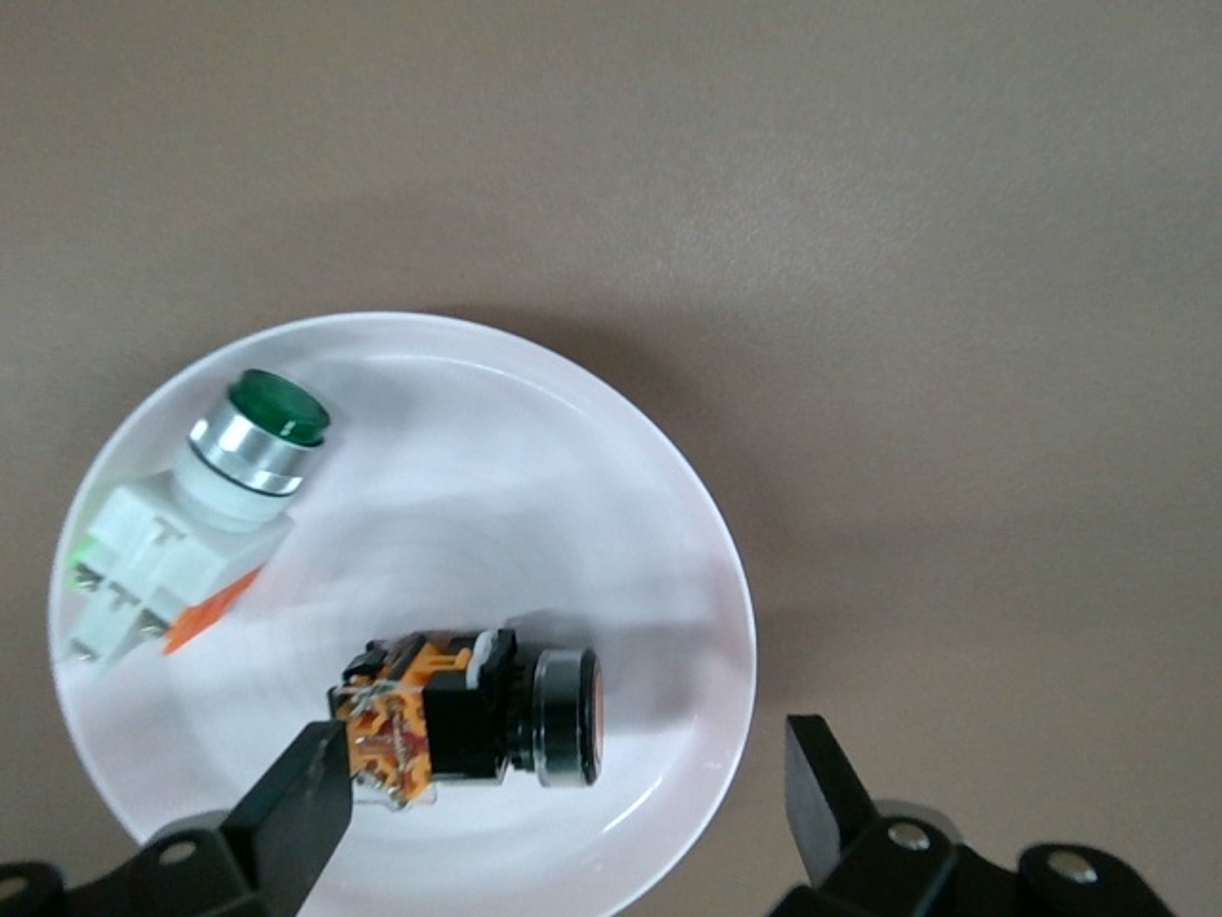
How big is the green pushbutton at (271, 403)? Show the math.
Real span ≈ 2.3 cm
Edge pixels: (234, 385), (324, 430)
Span in the image = √((324 − 234)² + (430 − 385)²) = 101 px
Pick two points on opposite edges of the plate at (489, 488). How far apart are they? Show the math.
Real span ≈ 18.1 cm
Edge pixels: (50, 615), (751, 615)
Span in the image = 751 − 50 = 701 px
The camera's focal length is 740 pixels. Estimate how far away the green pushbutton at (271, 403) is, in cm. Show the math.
Depth = focal length × real span ÷ span in the image = 740 × 2.3 ÷ 101 = 16.9 cm
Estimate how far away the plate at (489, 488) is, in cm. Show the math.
Depth = focal length × real span ÷ span in the image = 740 × 18.1 ÷ 701 = 19.1 cm
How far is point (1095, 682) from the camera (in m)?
0.21
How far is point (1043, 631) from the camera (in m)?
0.21
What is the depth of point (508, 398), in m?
0.19
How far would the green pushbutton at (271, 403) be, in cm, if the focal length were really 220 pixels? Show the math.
Depth = focal length × real span ÷ span in the image = 220 × 2.3 ÷ 101 = 5.0 cm
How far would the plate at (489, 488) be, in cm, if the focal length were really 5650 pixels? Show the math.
Depth = focal length × real span ÷ span in the image = 5650 × 18.1 ÷ 701 = 145.9 cm
